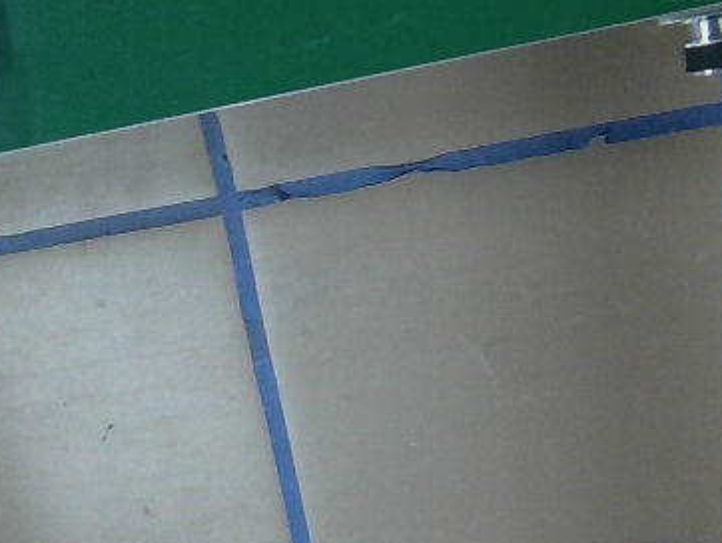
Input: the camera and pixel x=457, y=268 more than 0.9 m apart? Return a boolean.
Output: false
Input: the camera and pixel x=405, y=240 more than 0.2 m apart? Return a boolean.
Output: true
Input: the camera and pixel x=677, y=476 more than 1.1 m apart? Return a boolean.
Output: false
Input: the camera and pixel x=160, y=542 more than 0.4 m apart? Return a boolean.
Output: true
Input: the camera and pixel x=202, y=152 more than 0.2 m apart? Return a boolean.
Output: true
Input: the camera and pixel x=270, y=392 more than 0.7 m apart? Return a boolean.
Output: false
